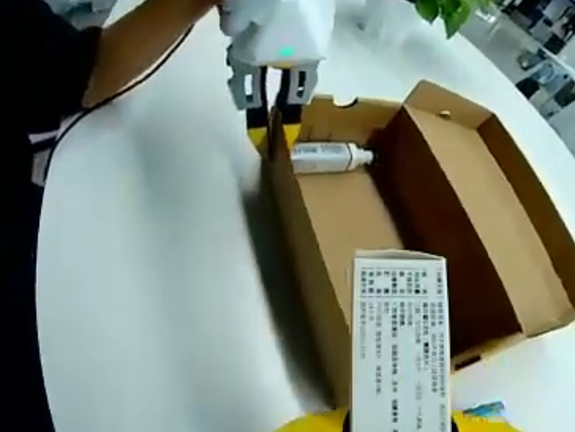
Q1. Depth to the spot at pixel [281, 382], please. Answer in meters.
A1. 0.255 m.

Q2. Tell me the distance between the spot at pixel [281, 382] and the spot at pixel [469, 249]. Answer in meters.
A2. 0.214 m.

Q3. Give the 3D distance separating the spot at pixel [138, 423] and the spot at pixel [155, 396]. Answer in meters.
A3. 0.029 m.

